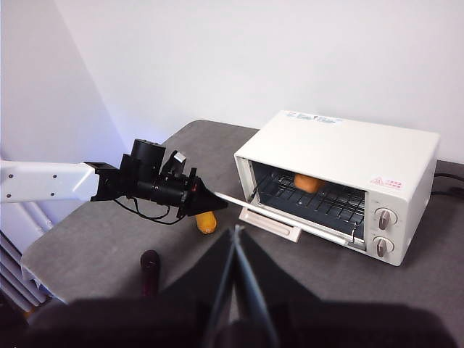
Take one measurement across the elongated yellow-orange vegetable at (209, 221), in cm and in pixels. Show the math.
True size ≈ 5.0 cm
Edges: (197, 225), (217, 220)
Size in pixels = sqrt((217 - 197)^2 + (225 - 220)^2) = 21 px
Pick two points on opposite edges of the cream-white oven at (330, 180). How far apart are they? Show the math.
True size ≈ 26.8 cm
Edges: (321, 237), (342, 118)
Size in pixels = sqrt((342 - 321)^2 + (237 - 118)^2) = 121 px
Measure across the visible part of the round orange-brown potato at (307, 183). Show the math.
True size ≈ 5.3 cm
Edges: (294, 180), (319, 187)
Size in pixels = sqrt((319 - 294)^2 + (187 - 180)^2) = 26 px
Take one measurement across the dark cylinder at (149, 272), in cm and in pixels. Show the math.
True size ≈ 4.0 cm
Edges: (141, 272), (159, 272)
Size in pixels = 159 - 141 = 18 px
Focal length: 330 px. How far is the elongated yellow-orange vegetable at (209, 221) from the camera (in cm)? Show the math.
Distance = focal length * true size / size in pixels = 330 * 5.0 / 21 = 78.6 cm
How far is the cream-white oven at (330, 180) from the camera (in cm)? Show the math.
Distance = focal length * true size / size in pixels = 330 * 26.8 / 121 = 73.1 cm
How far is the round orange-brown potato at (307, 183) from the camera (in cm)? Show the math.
Distance = focal length * true size / size in pixels = 330 * 5.3 / 26 = 67.3 cm
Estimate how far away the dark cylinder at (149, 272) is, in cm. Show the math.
Distance = focal length * true size / size in pixels = 330 * 4.0 / 18 = 73.3 cm
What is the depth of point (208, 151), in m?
1.132
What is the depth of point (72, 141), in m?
1.541
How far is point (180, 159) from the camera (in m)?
0.648
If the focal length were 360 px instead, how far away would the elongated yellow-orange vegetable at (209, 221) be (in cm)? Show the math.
Distance = focal length * true size / size in pixels = 360 * 5.0 / 21 = 85.7 cm
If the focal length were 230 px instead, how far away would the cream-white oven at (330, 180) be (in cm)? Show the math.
Distance = focal length * true size / size in pixels = 230 * 26.8 / 121 = 50.9 cm
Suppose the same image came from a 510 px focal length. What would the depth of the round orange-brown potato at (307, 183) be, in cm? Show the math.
Distance = focal length * true size / size in pixels = 510 * 5.3 / 26 = 104.0 cm
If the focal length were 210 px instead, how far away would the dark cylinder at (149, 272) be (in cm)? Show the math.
Distance = focal length * true size / size in pixels = 210 * 4.0 / 18 = 46.7 cm
